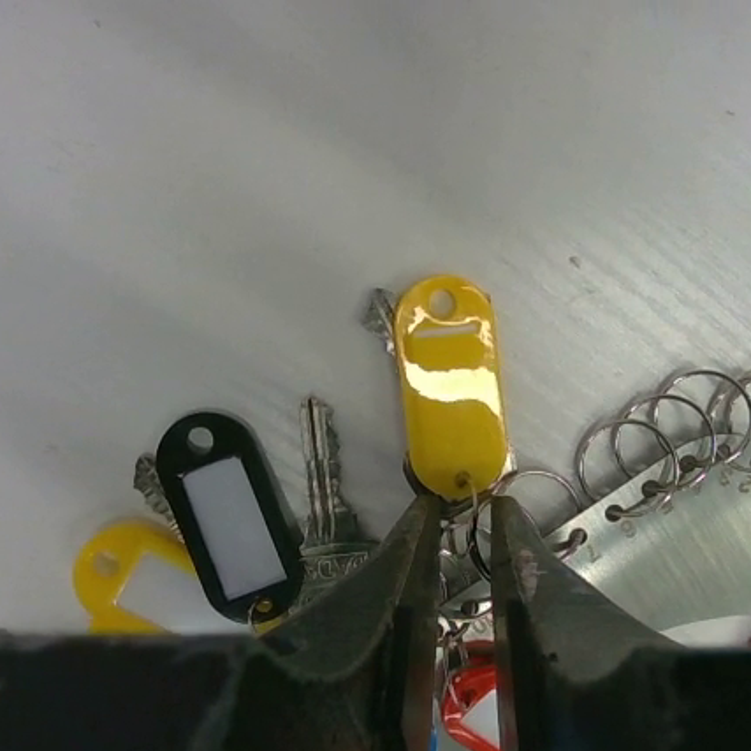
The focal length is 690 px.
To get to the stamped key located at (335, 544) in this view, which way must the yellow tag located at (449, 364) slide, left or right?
left
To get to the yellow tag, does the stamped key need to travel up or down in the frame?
up
